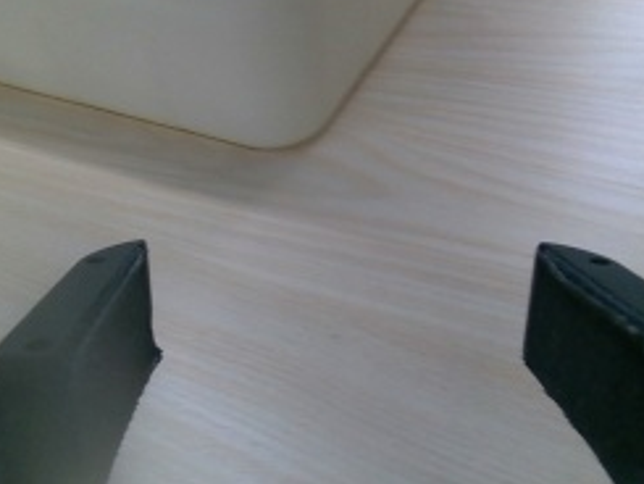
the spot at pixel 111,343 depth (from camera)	3.1 inches
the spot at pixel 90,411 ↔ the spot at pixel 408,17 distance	10.7 inches
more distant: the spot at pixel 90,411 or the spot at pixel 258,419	the spot at pixel 258,419
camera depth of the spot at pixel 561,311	3.5 inches
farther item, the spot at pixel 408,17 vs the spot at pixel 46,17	the spot at pixel 408,17
